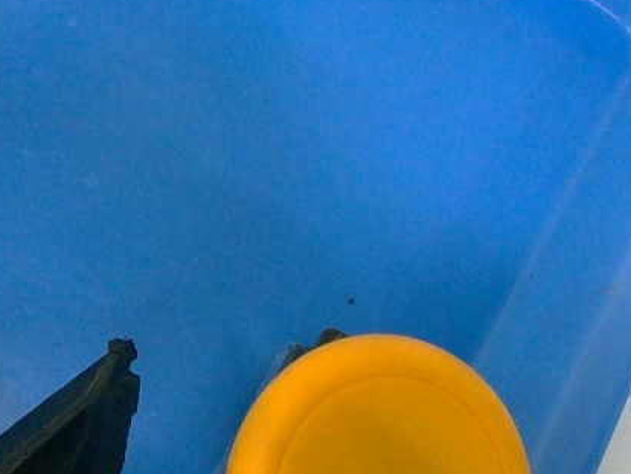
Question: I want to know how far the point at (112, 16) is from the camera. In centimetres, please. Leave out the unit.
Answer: 16.1

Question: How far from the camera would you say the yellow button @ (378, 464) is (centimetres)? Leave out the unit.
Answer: 7.0

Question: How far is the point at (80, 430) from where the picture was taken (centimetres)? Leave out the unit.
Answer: 8.0

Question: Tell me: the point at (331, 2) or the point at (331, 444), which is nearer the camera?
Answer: point at (331, 444)

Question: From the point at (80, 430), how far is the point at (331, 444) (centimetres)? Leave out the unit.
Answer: 3.5

